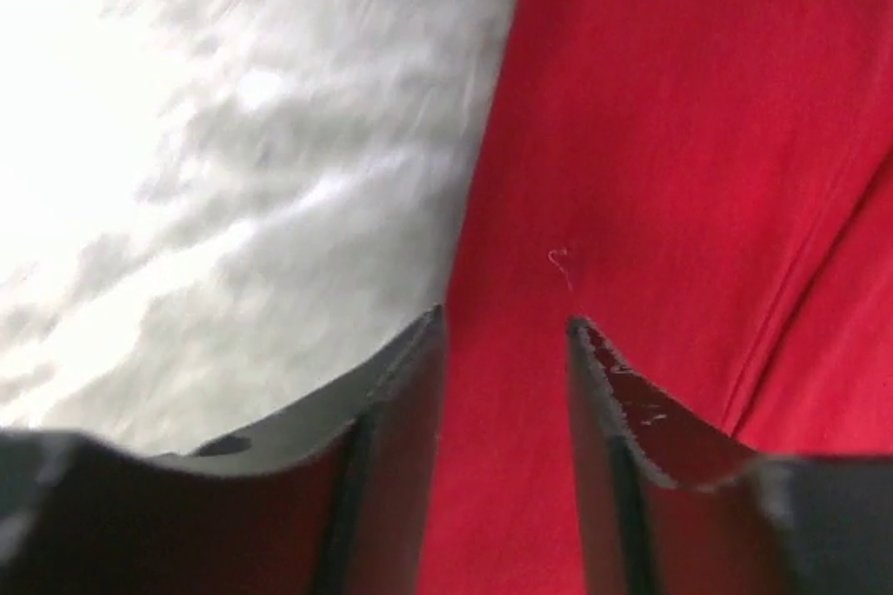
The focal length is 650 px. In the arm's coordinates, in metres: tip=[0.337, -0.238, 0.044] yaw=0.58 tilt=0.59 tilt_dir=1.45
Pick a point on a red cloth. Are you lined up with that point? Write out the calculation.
Red cloth: pixel (775, 147)
Where the gripper would land: (466, 274)
Error right in the image ≈ 0.090 m
Error up in the image ≈ 0.028 m
Image right, in the arm's axes = (cos(yaw), sin(yaw)) = (cos(0.58), sin(0.58)) = (0.836, 0.548)
Image up, in the arm's axes = (-sin(yaw), cos(yaw)) = (-0.548, 0.836)
Move = error right * image right + error up * image up = 0.090 * (0.836, 0.548) + 0.028 * (-0.548, 0.836) = (0.060, 0.073) m
New position = tip + move = (0.337, -0.238) + (0.060, 0.073) = (0.397, -0.165) m
Length of the move = sqrt(0.060^2 + 0.073^2) = 0.094 m
Lined up (within 0.02 m)? 0.094 >= 0.02, so no
